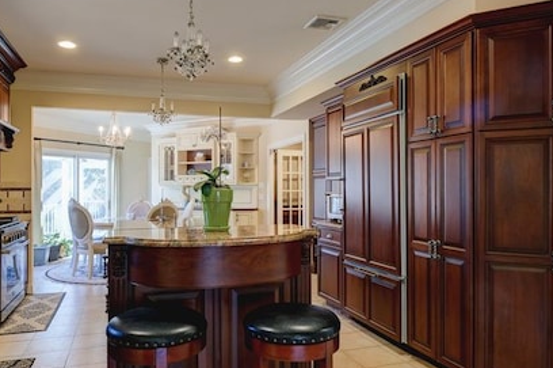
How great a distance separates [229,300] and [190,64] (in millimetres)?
1544

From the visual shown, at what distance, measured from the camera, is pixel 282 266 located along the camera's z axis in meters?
2.12

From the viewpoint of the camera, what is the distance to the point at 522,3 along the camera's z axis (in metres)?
2.79

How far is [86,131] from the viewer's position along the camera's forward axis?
8179 millimetres

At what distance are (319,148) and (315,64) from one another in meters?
0.89

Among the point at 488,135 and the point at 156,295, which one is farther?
the point at 488,135

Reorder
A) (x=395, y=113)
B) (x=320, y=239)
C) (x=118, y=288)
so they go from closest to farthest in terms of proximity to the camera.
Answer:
(x=118, y=288) < (x=395, y=113) < (x=320, y=239)

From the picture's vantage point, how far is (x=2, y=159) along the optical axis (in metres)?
4.86

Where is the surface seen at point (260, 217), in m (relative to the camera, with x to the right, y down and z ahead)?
(-0.30, 0.62, 8.02)

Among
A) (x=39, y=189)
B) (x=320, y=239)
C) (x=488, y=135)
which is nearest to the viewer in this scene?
(x=488, y=135)

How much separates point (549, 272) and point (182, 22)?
3.25 metres

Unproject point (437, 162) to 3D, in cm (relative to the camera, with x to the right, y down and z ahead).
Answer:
(108, -14, 310)

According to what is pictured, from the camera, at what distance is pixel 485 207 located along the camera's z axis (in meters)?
2.79

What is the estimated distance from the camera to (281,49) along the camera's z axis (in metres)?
4.62

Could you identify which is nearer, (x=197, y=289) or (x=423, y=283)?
(x=197, y=289)

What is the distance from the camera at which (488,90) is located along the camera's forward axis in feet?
9.16

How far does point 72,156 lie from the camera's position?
26.3 ft

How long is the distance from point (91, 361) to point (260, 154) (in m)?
5.41

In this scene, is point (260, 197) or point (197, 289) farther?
point (260, 197)

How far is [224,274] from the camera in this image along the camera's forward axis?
1956mm

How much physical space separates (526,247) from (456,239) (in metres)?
0.39

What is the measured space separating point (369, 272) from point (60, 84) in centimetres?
414

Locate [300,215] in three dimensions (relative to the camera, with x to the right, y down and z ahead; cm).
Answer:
(40, 56, 787)
